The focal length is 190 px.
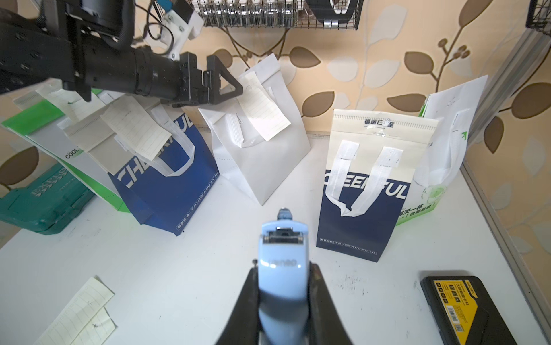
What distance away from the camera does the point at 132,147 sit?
34.4cm

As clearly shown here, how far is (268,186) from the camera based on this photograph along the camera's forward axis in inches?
19.62

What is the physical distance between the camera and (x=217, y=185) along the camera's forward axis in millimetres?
548

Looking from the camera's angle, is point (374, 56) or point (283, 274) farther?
point (374, 56)

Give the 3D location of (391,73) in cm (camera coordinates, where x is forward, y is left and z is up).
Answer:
(52.8, -30.4, 24.2)

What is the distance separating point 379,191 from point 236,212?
32.9 centimetres

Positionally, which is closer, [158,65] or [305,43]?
[158,65]

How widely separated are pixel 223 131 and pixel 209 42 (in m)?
0.29

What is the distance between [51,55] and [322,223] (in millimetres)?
417

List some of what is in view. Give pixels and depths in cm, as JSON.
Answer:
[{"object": "light-blue oblong stapler", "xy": [283, 260], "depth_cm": 7.9}, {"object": "plain white paper carrier bag", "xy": [268, 161], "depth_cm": 48.6}, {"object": "pale cream lined paper receipt", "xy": [265, 110], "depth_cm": 44.5}]

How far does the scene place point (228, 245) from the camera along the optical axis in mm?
433

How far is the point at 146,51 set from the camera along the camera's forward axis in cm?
27.2

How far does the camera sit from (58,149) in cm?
36.8

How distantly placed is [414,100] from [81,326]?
0.92m

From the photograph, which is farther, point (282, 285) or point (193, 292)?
point (193, 292)

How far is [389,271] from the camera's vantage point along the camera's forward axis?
369 millimetres

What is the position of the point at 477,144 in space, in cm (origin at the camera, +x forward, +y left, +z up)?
(48.2, -49.3, 5.6)

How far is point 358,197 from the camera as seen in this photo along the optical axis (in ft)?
1.02
